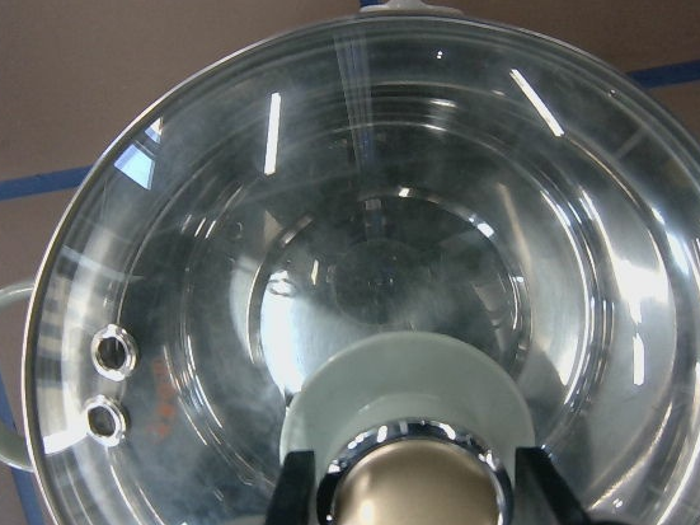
Input: Determine how far the end effector tips are from the lid at [193, 243].
Output: 11.7cm
